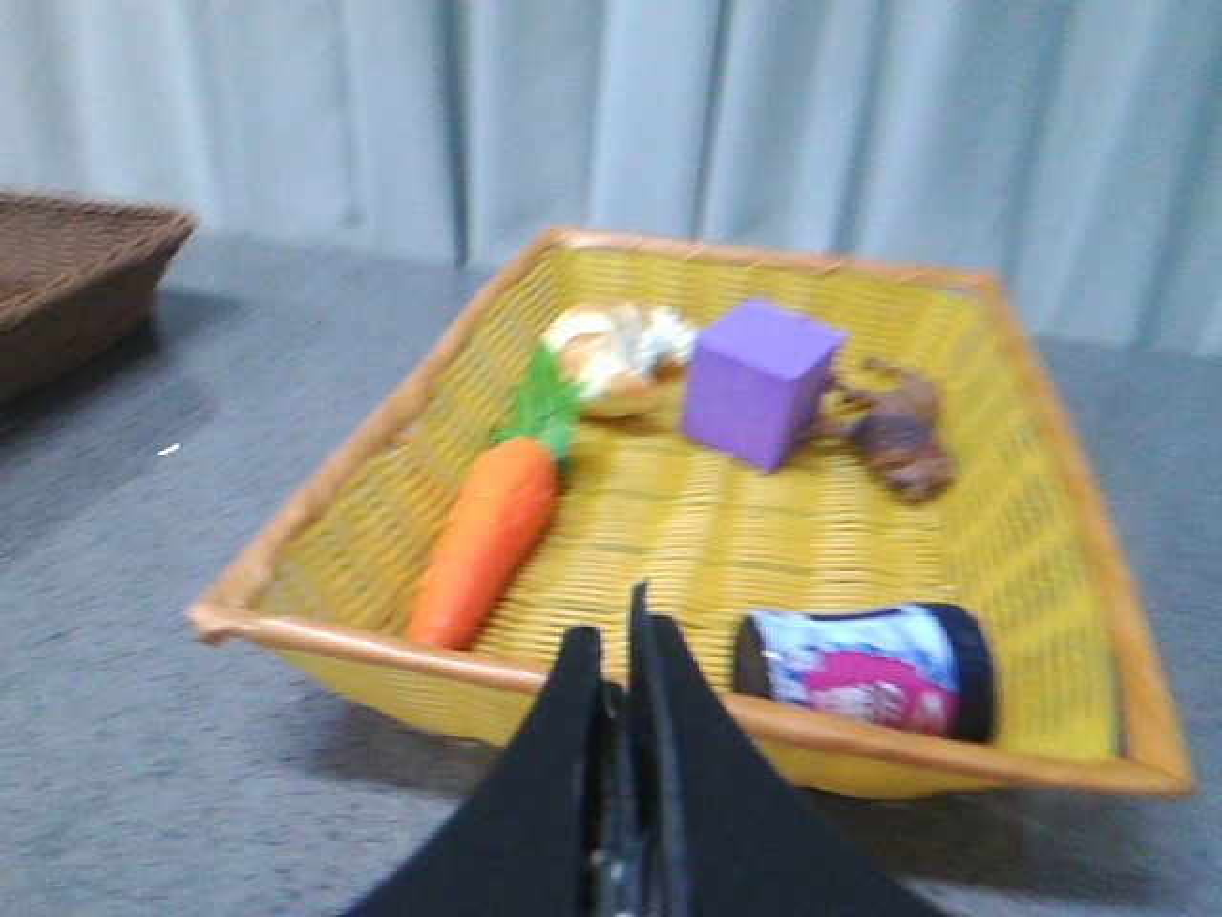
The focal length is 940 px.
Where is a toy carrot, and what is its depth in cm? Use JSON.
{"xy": [503, 507], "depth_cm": 39.2}
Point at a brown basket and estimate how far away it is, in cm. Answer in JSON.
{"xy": [96, 291], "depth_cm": 54.7}
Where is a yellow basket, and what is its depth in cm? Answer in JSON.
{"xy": [1016, 545], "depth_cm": 38.5}
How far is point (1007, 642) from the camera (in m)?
0.351
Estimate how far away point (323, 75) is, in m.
0.740
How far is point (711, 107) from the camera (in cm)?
69.1
